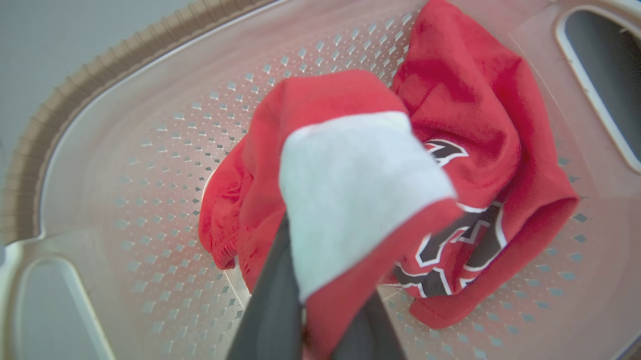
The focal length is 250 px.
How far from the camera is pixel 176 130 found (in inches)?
5.81

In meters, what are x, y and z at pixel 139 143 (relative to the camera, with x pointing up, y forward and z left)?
(0.016, 0.135, 0.102)

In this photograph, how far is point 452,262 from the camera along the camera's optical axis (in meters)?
0.144

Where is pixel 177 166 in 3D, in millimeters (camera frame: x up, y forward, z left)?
(4, 168, 99)

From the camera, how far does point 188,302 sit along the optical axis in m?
0.164

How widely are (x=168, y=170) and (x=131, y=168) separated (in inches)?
1.00

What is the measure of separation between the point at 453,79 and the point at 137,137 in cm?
17.7

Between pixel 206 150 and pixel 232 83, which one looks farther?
pixel 206 150

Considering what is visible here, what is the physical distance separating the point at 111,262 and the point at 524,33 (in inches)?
10.50

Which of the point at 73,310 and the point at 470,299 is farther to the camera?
the point at 470,299

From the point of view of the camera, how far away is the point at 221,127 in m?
0.167

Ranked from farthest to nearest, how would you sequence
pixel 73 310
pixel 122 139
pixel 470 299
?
pixel 470 299
pixel 122 139
pixel 73 310

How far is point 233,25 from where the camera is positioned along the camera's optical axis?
0.113m

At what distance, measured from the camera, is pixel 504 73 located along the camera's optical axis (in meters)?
0.138

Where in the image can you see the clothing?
(450, 110)

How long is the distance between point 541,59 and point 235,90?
0.184 meters

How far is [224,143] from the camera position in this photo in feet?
0.594

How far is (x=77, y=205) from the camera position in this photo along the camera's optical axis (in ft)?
0.374
